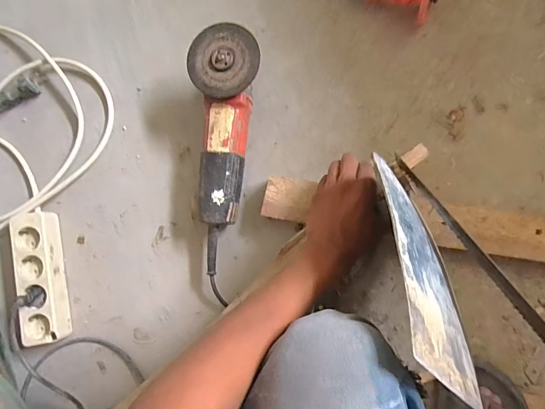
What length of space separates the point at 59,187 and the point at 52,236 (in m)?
0.083

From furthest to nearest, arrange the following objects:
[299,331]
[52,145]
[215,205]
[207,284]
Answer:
[52,145] > [207,284] > [215,205] > [299,331]

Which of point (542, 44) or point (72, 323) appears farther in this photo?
point (72, 323)

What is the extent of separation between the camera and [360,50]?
1.770ft

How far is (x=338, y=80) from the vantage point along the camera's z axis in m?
0.542

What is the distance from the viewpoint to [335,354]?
0.263m

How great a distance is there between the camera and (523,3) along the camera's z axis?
506 millimetres

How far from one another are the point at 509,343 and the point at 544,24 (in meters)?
0.443

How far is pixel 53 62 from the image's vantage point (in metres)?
0.585

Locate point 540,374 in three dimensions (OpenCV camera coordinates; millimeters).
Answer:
(351, 223, 469)

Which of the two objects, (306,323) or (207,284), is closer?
(306,323)

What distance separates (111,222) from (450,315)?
49.6cm

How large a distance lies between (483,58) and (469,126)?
101 millimetres

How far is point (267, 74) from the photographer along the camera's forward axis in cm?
55.0

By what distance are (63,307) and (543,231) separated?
0.692m

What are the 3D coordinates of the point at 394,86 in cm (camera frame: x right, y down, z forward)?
(18.1, -17.4, 52.9)

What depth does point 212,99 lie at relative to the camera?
0.494 m

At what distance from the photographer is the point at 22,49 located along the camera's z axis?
0.618 meters

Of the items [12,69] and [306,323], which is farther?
[12,69]

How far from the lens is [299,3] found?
55.7cm

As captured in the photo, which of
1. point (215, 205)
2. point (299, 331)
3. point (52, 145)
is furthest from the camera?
point (52, 145)

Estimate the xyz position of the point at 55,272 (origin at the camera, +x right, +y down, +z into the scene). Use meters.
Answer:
(-0.339, 0.106, 0.560)

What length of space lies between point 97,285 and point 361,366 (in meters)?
0.469
